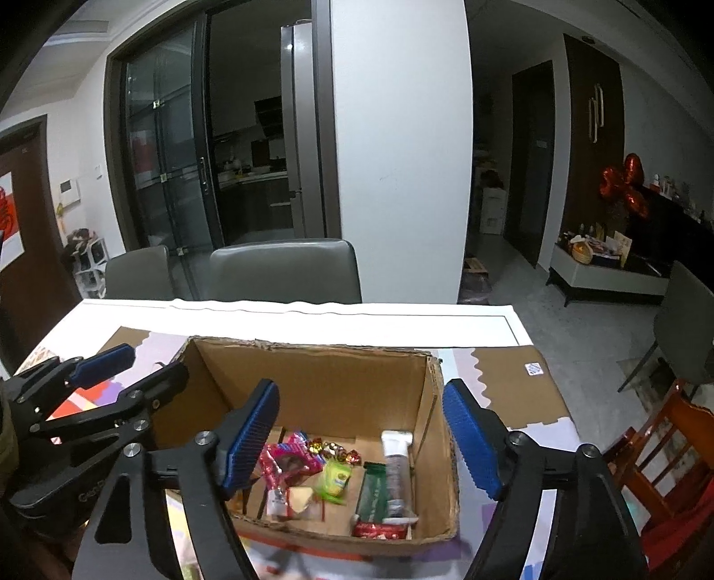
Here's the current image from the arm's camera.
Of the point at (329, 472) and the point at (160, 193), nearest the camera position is the point at (329, 472).
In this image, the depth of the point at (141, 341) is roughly 0.47 m.
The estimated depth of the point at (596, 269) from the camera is 1.51 m.
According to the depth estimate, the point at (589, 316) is 1.62 m from the camera.
